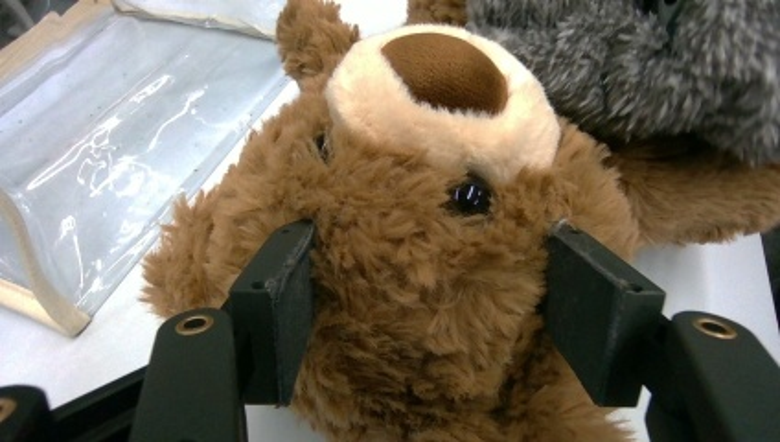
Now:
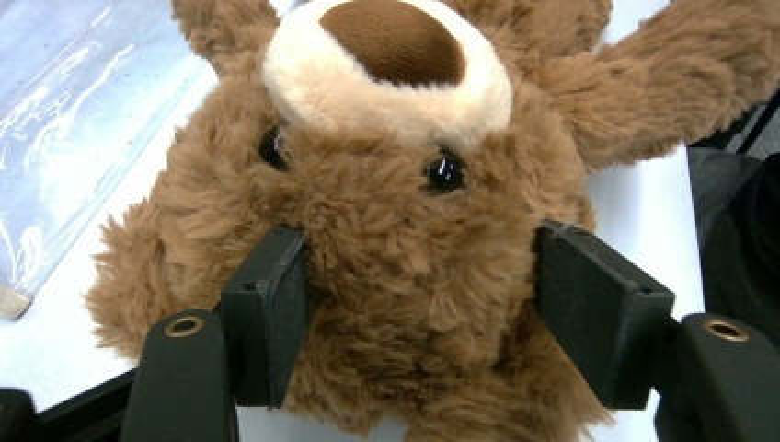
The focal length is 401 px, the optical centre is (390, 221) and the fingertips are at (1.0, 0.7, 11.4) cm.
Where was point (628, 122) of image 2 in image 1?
[697, 199]
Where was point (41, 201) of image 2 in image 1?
[108, 221]
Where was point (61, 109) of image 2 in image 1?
[135, 135]
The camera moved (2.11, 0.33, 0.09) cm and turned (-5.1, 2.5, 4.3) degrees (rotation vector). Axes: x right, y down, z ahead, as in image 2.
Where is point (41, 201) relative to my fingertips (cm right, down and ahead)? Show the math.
In image 1: (108, 221)
Lens distortion: small
Corrected for the turn = (108, 221) rotated by (5.1, -2.5, -4.3) degrees = (80, 207)
Disparity in x = 80 − 41 = 39 px
Pixels from centre = 80 − 390 = -310 px
Depth = (focal length × move right − pixels from centre × move ahead) ÷ disparity = (401 × 2.11 − (-310) × 0.09) ÷ 39 = (846.11 − (-27.9)) ÷ 39 = 874.01 ÷ 39 = 22.4 cm
Right of the camera ≈ -19.7 cm
Down from the camera ≈ -1.1 cm
Offset = (right, down, depth) − fingertips = (-19.7, -1.1, 22.4) − (1.0, 0.7, 11.4) = (-20.7, -1.8, 11.0) cm
Between the fingers? no
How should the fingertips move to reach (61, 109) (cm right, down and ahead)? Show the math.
In image 1: (135, 135)
Lens distortion: small
Corrected for the turn = (135, 135) rotated by (5.1, -2.5, -4.3) degrees = (96, 115)
Disparity in x = 96 − 61 = 35 px
Pixels from centre = 96 − 390 = -294 px
Depth = (focal length × move right − pixels from centre × move ahead) ÷ disparity = (401 × 2.11 − (-294) × 0.09) ÷ 35 = (846.11 − (-26.46)) ÷ 35 = 872.57 ÷ 35 = 24.9 cm
Right of the camera ≈ -20.7 cm
Down from the camera ≈ -7.0 cm
Offset = (right, down, depth) − fingertips = (-20.7, -7.0, 24.9) − (1.0, 0.7, 11.4) = (-21.7, -7.7, 13.5) cm
Between the fingers? no
